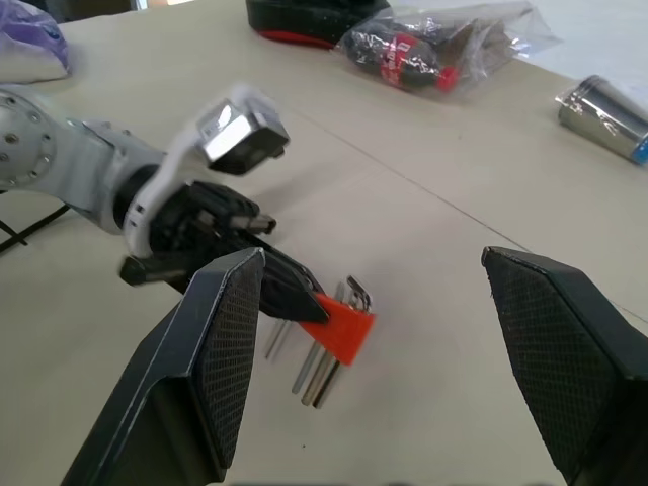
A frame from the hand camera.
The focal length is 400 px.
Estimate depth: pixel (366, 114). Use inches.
around 20 inches
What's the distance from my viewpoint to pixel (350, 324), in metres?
around 0.21 metres
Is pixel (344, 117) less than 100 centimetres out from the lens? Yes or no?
yes
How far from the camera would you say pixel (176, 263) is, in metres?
around 0.21 metres
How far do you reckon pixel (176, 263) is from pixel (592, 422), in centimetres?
around 19 centimetres
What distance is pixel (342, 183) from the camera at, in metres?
around 0.40 metres
